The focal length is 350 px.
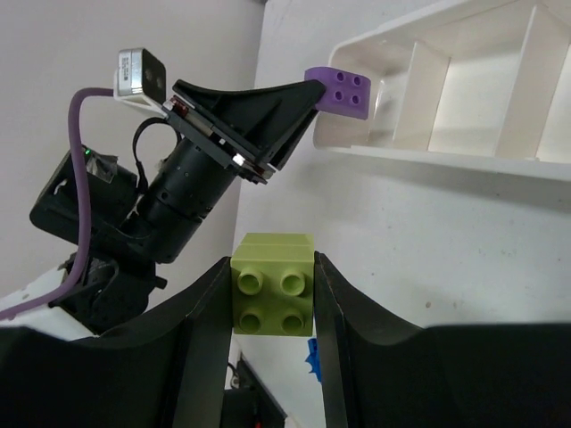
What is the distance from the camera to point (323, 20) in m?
0.490

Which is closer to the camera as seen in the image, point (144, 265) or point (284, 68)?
point (144, 265)

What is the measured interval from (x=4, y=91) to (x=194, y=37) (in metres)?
0.371

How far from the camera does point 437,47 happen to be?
26.0 centimetres

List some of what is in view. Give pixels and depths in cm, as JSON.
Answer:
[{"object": "yellow-green brick", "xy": [272, 294], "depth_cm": 12.9}]

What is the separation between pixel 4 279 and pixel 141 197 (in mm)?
546

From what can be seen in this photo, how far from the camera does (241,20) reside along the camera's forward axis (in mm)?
790

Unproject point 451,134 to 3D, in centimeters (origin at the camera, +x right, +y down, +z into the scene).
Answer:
(12.4, -6.2, 26.5)

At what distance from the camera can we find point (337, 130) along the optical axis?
0.348 metres

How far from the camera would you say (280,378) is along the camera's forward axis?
48.6 cm

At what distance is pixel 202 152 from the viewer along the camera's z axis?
0.281 m

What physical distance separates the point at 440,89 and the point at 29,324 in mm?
387

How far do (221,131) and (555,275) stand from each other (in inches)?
9.35

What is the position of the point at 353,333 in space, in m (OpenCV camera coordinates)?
(0.013, 0.023, 0.068)

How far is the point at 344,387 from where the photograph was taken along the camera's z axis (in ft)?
0.213

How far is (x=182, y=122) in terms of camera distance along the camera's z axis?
276mm

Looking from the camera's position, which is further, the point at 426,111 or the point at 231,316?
the point at 426,111

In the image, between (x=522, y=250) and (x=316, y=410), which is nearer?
(x=522, y=250)
